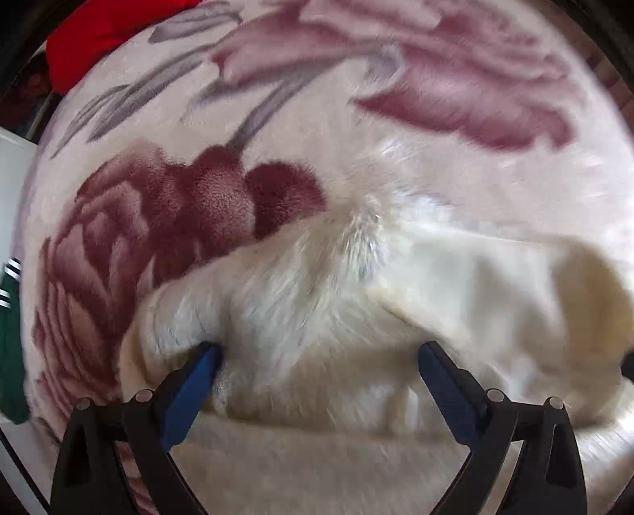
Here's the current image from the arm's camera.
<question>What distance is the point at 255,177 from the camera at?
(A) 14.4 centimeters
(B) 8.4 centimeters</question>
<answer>A</answer>
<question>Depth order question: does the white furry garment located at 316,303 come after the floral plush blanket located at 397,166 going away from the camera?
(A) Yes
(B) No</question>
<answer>B</answer>
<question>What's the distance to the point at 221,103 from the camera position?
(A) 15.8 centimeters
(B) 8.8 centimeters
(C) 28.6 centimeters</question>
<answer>A</answer>
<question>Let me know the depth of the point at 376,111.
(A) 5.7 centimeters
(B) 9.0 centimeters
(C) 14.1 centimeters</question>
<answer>C</answer>
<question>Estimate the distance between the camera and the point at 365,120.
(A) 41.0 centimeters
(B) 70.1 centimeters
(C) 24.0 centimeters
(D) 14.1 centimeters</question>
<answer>D</answer>
